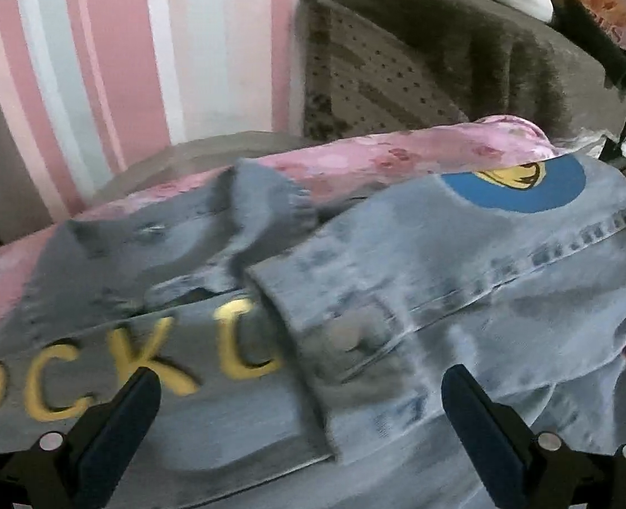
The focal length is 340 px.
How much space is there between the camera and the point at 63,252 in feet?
0.544

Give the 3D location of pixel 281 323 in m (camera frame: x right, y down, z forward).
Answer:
(-0.015, 0.033, 0.160)

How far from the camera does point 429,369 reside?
13.4cm

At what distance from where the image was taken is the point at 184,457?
4.75 inches

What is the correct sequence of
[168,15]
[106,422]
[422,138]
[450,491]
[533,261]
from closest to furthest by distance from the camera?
[106,422]
[450,491]
[533,261]
[422,138]
[168,15]

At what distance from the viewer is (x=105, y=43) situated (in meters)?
0.459

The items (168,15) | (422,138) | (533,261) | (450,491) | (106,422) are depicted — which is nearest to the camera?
(106,422)

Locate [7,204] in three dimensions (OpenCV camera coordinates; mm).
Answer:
(-623, -115, 496)

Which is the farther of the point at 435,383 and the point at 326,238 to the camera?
the point at 326,238

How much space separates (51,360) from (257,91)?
70.4 centimetres

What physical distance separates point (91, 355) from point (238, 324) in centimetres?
7.7

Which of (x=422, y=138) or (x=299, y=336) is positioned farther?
(x=422, y=138)

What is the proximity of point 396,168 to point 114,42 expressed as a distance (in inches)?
22.10

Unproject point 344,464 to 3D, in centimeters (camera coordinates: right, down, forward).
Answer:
(1.4, 8.4, 12.1)

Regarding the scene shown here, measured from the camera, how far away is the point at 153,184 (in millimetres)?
628

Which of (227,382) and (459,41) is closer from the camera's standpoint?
(227,382)

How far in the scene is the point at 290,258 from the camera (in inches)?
6.20

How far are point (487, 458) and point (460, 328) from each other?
0.075 m

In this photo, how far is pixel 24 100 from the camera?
0.431 m

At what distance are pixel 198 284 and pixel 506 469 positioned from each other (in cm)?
15.5

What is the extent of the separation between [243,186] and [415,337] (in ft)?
0.449

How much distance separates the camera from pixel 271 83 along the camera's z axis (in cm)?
70.1

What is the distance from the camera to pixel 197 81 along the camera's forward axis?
61.7 centimetres
